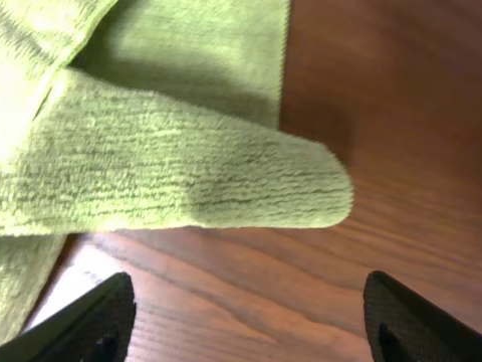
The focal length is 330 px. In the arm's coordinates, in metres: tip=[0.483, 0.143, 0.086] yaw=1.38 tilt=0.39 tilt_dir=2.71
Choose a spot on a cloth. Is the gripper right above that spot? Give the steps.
Cloth: at (102, 114)
Going straight down, the gripper lands at: (228, 231)
Offset right in the image ≈ -0.055 m
Offset up in the image ≈ 0.061 m
Image right, in the arm's axes = (cos(yaw), sin(yaw)) = (cos(1.38), sin(1.38)) = (0.190, 0.982)
Image up, in the arm's axes = (-sin(yaw), cos(yaw)) = (-0.982, 0.190)
Move = offset right × image right + offset up × image up = -0.055 × (0.190, 0.982) + 0.061 × (-0.982, 0.190) = (-0.070, -0.042) m
Goal = tip + move = (0.483, 0.143) + (-0.070, -0.042) = (0.413, 0.101) m
Length of the move = √((-0.070)² + (-0.042)²) = 0.082 m
Lined up (within 0.02 m)? 0.082 ≥ 0.02, so no
